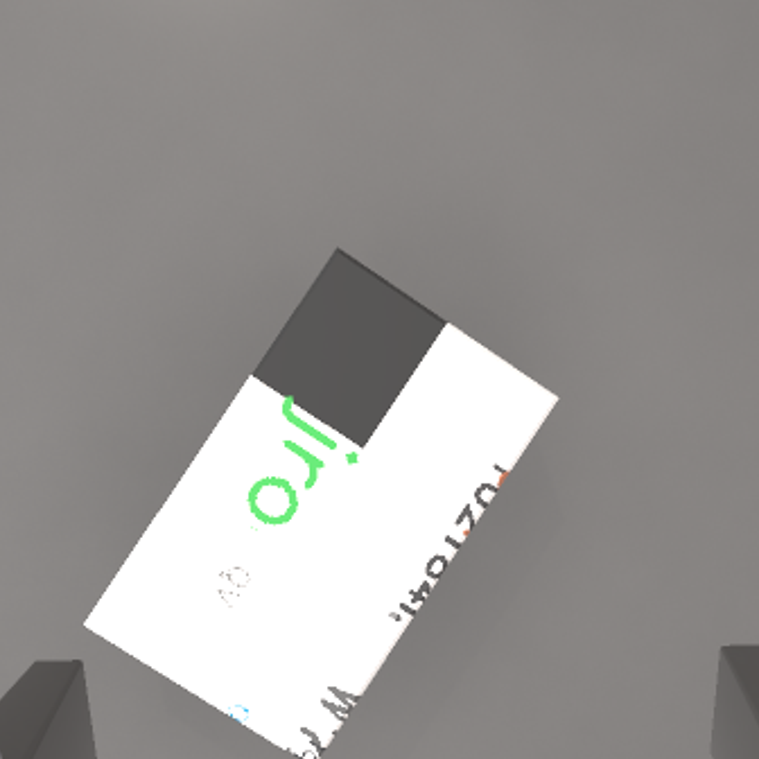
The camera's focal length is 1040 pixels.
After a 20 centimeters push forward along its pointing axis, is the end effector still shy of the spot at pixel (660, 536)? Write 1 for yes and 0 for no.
0

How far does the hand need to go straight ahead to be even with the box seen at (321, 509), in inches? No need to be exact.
2 inches.

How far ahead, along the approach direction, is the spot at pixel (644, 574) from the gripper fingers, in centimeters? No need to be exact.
9 centimeters.

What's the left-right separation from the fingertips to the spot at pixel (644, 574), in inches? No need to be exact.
Right 2 inches.

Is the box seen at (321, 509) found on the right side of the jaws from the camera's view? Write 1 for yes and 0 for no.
0

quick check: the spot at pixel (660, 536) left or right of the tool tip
Right.

